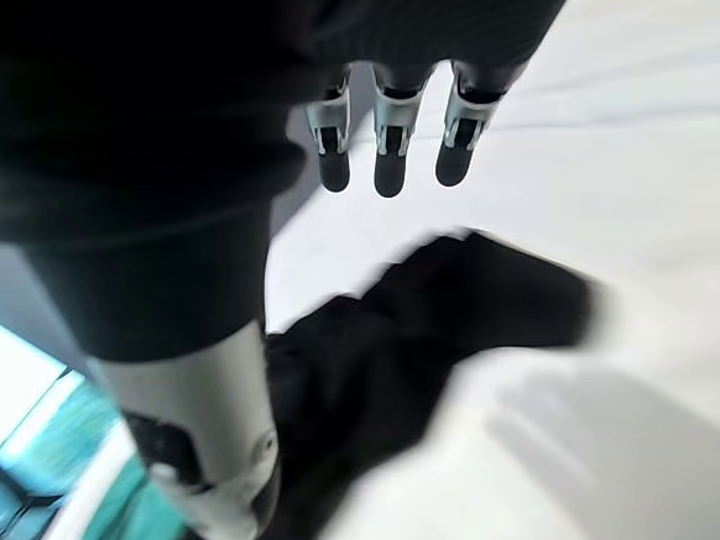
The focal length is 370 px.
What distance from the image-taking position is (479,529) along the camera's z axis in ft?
0.661

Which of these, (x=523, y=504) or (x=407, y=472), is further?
(x=407, y=472)

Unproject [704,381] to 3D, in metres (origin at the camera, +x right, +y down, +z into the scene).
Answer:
(0.170, 0.055, 0.181)

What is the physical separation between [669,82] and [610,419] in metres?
0.311

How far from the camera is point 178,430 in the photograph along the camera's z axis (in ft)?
0.219

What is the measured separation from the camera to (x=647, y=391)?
19.4 cm

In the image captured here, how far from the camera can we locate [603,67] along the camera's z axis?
40.1 cm

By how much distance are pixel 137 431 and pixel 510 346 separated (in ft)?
0.781

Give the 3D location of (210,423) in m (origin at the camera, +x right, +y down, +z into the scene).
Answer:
(-0.027, 0.028, 0.068)

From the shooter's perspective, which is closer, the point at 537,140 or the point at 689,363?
the point at 689,363

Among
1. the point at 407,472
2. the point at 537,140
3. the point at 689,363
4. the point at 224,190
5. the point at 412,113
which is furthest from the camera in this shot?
the point at 537,140

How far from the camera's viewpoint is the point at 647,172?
11.18 inches

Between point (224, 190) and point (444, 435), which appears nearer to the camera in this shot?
point (224, 190)

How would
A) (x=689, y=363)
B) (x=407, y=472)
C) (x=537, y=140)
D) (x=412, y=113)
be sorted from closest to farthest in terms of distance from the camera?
1. (x=412, y=113)
2. (x=689, y=363)
3. (x=407, y=472)
4. (x=537, y=140)

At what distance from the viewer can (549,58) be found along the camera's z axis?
486 mm

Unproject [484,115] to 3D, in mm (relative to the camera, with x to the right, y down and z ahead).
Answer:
(43, -54, 130)

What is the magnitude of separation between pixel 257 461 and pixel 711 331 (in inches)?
9.25

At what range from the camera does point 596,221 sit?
0.936 ft

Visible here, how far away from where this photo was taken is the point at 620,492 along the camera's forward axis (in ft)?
0.574

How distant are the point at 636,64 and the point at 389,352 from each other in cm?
37.8

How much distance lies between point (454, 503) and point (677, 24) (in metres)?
0.487

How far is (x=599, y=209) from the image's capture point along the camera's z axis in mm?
291

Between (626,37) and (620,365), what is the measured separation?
392 millimetres
